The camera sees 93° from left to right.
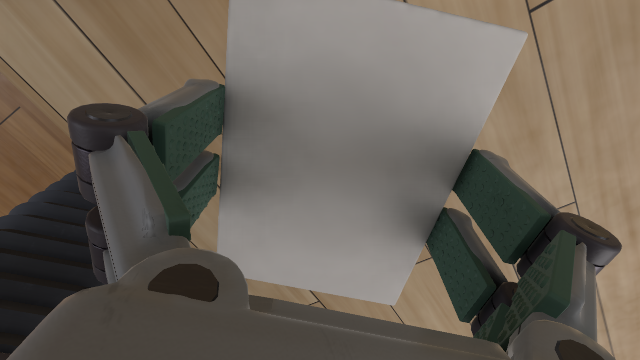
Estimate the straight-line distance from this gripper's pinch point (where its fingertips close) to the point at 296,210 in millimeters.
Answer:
26

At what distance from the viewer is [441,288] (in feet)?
1.619

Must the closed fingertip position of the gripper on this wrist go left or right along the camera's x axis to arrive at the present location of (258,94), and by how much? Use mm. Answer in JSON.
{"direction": "left", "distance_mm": 31}

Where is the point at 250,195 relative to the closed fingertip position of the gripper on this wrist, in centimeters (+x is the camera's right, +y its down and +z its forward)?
(-3.9, 0.8, 0.9)

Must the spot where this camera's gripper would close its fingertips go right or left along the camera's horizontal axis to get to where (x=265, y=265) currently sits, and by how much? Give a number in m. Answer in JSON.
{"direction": "left", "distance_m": 0.036}

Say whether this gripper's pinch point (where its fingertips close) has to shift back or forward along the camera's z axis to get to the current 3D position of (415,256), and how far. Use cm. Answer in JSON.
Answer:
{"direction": "forward", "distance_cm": 2.1}

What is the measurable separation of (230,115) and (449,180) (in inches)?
3.69

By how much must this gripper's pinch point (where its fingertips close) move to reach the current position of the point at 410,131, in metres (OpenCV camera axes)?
(0.028, -0.018, -0.010)

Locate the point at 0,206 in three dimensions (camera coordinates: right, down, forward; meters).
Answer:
(-1.494, 0.124, 1.427)

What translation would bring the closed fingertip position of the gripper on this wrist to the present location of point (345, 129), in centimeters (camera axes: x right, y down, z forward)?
(0.3, -1.9, -0.9)

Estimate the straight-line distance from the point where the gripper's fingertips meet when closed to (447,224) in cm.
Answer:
5.2

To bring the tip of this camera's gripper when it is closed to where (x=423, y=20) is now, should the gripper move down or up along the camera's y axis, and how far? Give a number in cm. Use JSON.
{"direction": "up", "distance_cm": 5.1}

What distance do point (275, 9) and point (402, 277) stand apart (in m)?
0.134

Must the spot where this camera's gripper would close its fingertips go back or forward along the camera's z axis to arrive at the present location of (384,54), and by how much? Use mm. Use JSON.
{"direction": "back", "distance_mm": 23}

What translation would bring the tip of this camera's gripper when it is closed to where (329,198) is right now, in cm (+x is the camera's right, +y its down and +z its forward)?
(-0.3, 0.9, 0.7)

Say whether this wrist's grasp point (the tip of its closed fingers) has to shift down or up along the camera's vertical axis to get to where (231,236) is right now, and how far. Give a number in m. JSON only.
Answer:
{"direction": "down", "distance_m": 0.029}

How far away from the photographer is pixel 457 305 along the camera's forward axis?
11.4 cm

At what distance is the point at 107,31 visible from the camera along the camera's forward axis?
12.61 inches

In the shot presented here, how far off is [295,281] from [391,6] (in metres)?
0.133

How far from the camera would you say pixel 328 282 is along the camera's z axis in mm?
162
